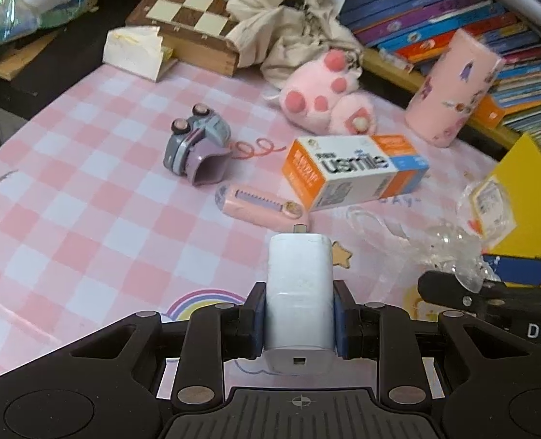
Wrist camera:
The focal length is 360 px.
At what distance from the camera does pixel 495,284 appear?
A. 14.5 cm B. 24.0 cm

A.

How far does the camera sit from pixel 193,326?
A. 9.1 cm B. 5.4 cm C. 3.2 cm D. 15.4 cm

A.

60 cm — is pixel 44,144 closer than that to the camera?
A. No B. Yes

B.

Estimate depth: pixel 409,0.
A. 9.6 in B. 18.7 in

B.

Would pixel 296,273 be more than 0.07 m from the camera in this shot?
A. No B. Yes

B.

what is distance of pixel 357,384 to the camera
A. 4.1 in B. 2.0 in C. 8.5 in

C.

